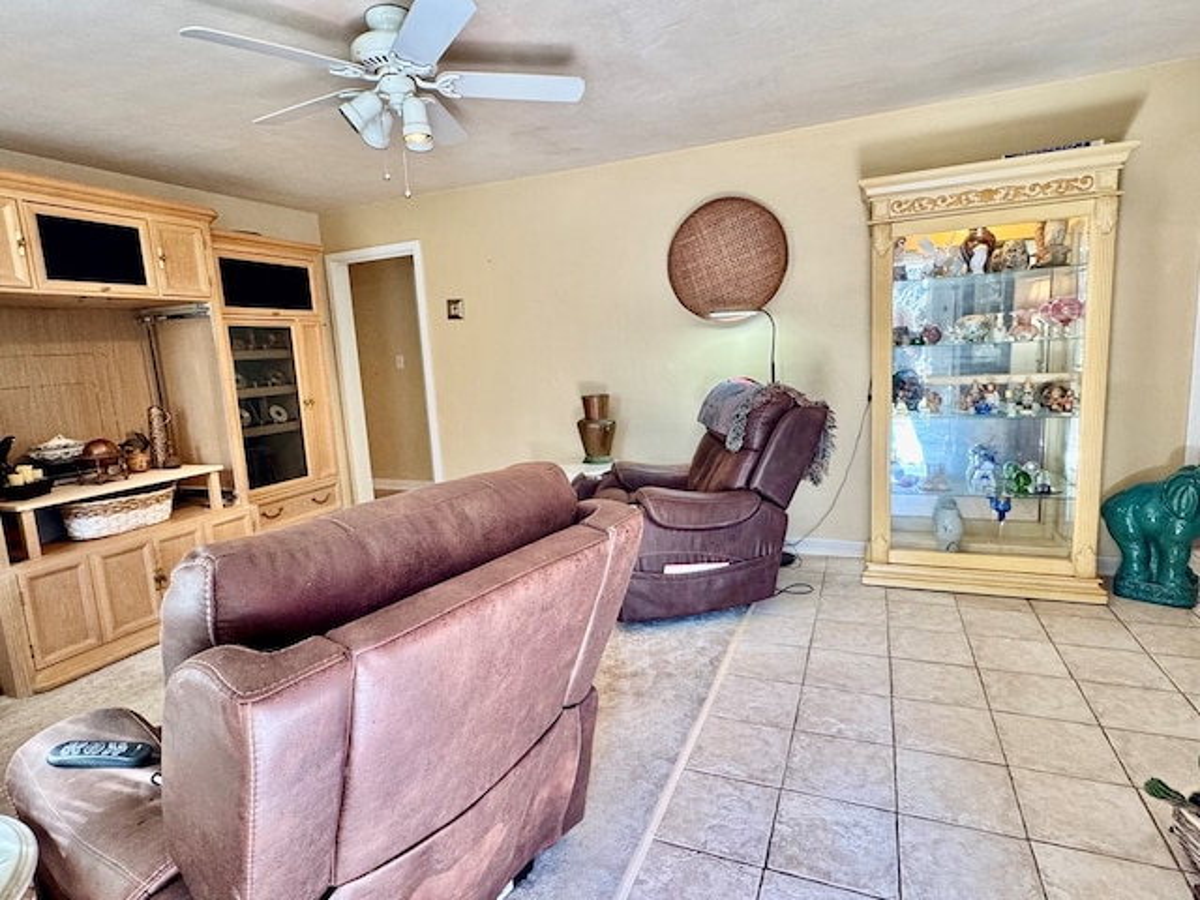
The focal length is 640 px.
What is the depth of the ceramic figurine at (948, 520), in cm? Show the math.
Endpoints: (948, 496), (948, 552)
Real size: about 28.3 cm
Size in the image = 552 - 496 = 56 px
Depth = focal length * real size / size in the image = 640 * 28.3 / 56 = 323.4 cm
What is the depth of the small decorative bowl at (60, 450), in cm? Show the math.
Endpoints: (31, 448), (84, 448)
Real size: about 24.5 cm
Size in the image = 84 - 31 = 53 px
Depth = focal length * real size / size in the image = 640 * 24.5 / 53 = 295.8 cm
